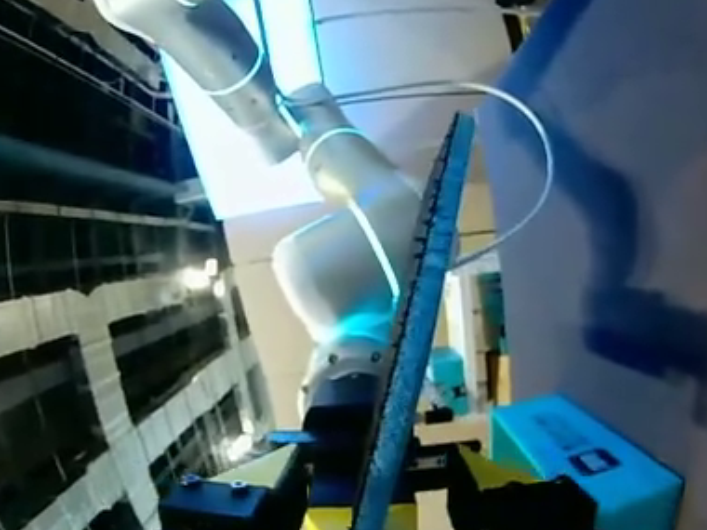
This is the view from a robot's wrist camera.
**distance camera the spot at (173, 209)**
I'd say 5.61 m.

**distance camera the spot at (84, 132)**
I'd say 3.96 m.

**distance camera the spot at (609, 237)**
I'd say 0.44 m.

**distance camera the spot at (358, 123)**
I'd say 2.08 m.

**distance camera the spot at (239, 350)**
I'd say 6.54 m.

